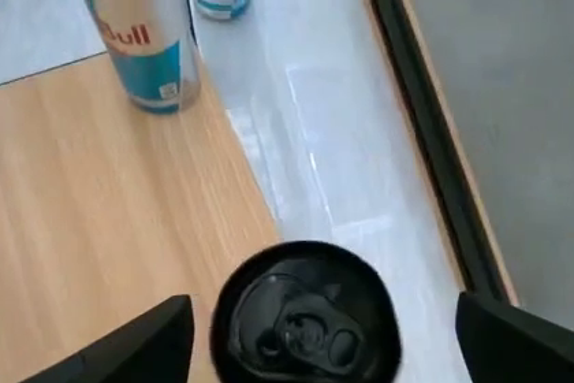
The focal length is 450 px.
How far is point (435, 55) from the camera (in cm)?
139.0
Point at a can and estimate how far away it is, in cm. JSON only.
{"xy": [142, 26], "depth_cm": 23.0}
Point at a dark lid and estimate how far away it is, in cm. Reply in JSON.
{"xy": [306, 350], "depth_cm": 11.8}
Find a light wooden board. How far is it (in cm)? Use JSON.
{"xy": [110, 218], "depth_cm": 29.2}
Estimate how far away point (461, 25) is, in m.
1.43
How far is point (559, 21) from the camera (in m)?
1.46
